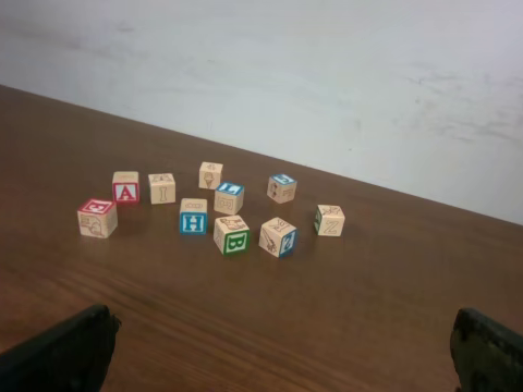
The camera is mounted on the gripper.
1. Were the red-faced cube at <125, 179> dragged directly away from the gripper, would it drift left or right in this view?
Left
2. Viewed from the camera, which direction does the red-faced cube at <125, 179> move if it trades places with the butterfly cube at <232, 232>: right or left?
Right
